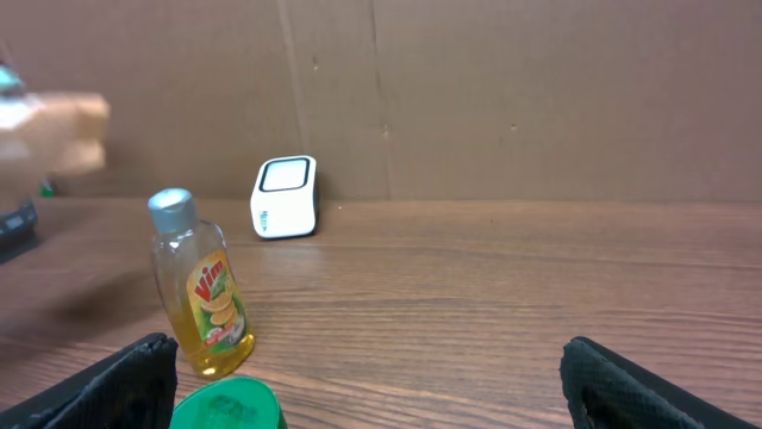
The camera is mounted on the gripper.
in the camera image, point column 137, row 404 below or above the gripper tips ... below
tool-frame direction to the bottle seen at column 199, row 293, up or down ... down
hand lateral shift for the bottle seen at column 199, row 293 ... left 14.3 cm
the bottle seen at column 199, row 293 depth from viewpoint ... 30.5 cm
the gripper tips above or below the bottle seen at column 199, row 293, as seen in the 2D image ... below
